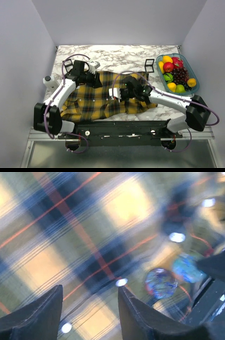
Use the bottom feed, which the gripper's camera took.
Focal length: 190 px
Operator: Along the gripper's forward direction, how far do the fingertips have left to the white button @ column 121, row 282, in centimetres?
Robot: about 7.8 centimetres
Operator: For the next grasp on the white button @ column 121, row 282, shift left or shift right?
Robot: right
